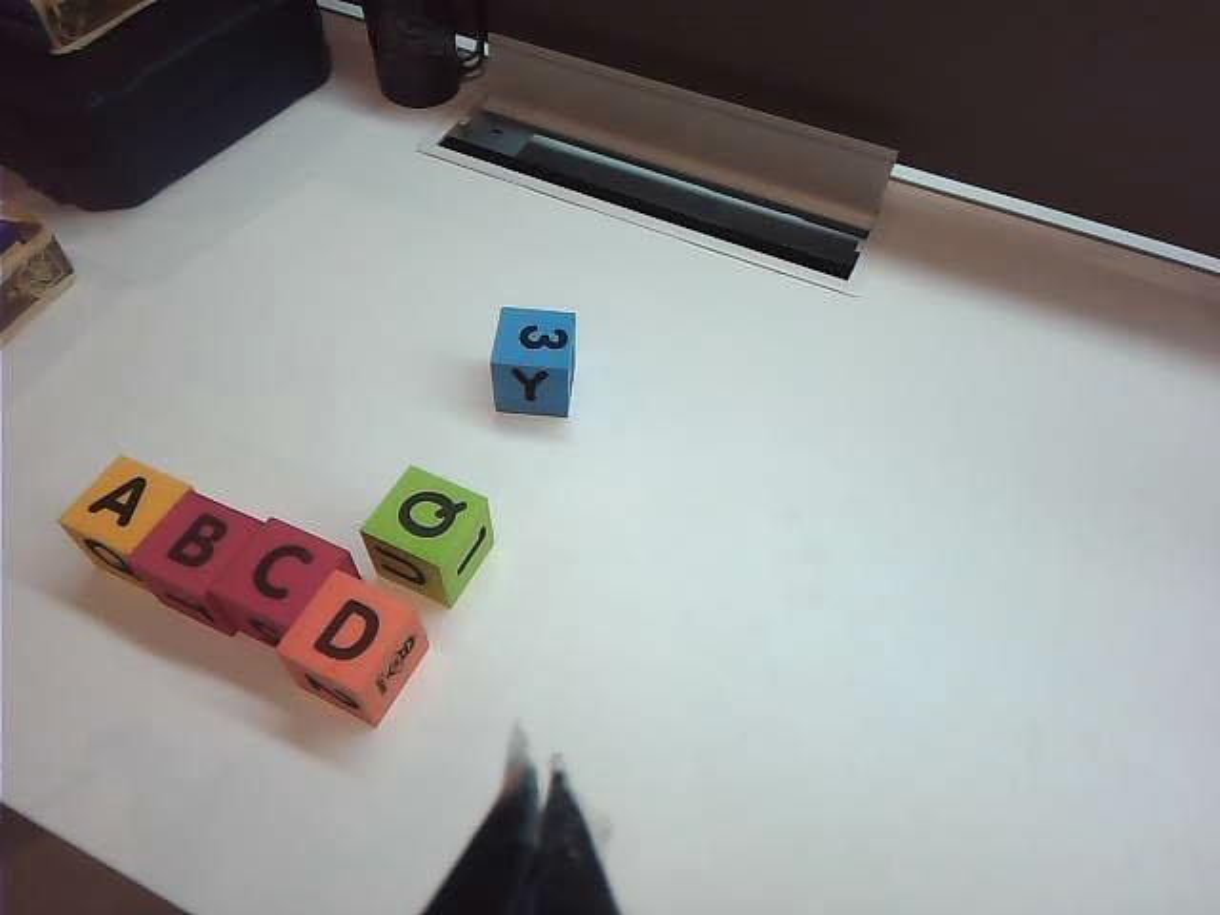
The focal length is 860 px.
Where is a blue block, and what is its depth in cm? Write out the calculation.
Location: (536, 342)
Edge pixels: (528, 413), (538, 309)
Size in pixels = sqrt((538 - 528)^2 + (413 - 309)^2) = 104 px
Real size: about 7.0 cm
Distance = focal length * real size / size in pixels = 860 * 7.0 / 104 = 57.9 cm
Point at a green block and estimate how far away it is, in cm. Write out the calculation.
Location: (429, 538)
Edge pixels: (376, 508), (480, 560)
Size in pixels = sqrt((480 - 376)^2 + (560 - 508)^2) = 116 px
Real size: about 6.7 cm
Distance = focal length * real size / size in pixels = 860 * 6.7 / 116 = 49.7 cm
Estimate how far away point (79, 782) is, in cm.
43.8
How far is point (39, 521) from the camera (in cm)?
52.5
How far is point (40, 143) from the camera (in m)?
0.65
